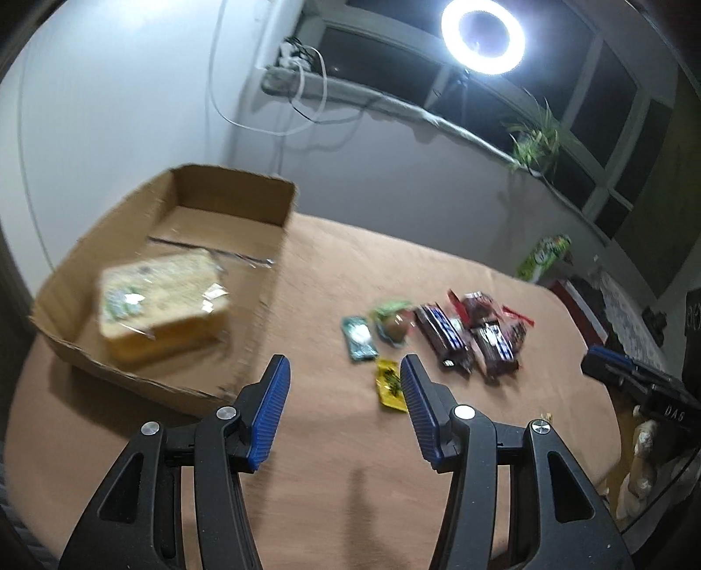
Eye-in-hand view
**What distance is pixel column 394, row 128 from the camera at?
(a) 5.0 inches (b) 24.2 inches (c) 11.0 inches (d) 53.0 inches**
b

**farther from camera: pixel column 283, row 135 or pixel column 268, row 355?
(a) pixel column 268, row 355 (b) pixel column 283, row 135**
b

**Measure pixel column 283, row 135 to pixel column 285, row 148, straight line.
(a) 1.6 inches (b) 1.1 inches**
a

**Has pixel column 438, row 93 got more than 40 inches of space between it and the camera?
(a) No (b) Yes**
a

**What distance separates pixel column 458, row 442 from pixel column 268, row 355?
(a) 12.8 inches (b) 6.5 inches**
b

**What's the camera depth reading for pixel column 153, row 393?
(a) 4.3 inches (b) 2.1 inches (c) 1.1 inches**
a

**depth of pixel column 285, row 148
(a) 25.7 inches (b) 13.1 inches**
a

